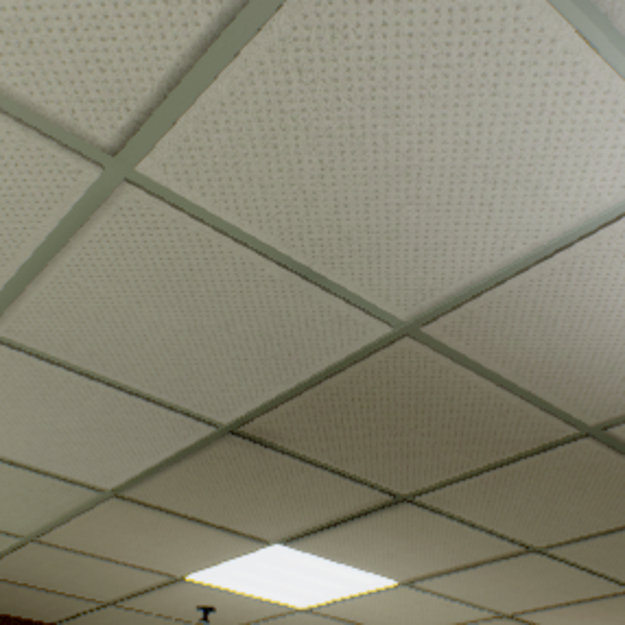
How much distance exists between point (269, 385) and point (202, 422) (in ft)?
1.42

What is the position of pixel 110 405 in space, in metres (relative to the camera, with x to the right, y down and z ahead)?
(-0.77, 0.34, 2.76)

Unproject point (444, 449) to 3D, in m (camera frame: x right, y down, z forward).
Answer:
(0.54, 0.55, 2.90)

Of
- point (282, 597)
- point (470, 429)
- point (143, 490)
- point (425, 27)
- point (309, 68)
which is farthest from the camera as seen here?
point (282, 597)

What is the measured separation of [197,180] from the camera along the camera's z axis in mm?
1728

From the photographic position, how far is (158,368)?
250 cm

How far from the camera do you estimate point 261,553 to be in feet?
13.7

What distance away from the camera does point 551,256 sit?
1.88 m

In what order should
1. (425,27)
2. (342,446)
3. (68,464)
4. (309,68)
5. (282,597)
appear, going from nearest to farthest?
(425,27) < (309,68) < (342,446) < (68,464) < (282,597)

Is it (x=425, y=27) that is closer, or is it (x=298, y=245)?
(x=425, y=27)

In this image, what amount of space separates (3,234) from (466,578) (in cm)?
348

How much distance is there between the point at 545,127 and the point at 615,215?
380 mm

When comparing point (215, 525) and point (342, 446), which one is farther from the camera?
point (215, 525)

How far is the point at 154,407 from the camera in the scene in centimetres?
275

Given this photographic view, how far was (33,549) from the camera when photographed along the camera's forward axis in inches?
171

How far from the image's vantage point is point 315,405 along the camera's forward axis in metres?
2.66

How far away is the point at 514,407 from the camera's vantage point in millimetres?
2583

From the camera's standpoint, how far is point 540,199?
5.59ft

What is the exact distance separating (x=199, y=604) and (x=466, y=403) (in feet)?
11.2

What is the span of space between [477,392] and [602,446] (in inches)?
26.9

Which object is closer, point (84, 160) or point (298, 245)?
point (84, 160)

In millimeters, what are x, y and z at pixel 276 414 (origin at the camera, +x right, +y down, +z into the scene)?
(-134, 378, 2738)

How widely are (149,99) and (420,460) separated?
201 centimetres
